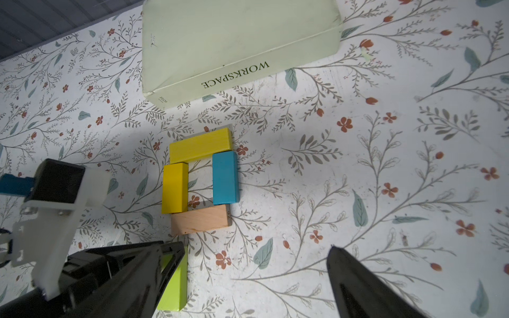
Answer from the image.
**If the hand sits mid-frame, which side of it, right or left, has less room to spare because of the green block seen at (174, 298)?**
left

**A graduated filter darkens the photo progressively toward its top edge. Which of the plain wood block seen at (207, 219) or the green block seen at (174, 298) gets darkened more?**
the plain wood block

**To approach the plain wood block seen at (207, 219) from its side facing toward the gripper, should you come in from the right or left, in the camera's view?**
right

